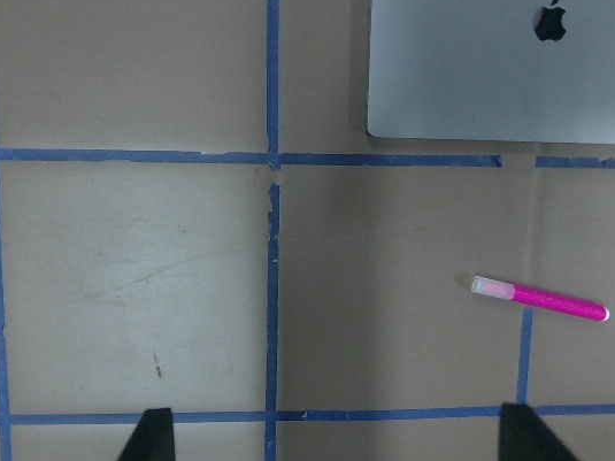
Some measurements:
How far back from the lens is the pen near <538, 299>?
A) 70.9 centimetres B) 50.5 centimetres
B)

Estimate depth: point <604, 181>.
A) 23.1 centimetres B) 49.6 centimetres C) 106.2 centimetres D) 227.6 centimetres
B)

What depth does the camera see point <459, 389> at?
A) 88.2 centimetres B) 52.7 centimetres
B)

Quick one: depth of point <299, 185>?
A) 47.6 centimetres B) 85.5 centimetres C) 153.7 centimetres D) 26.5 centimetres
A)

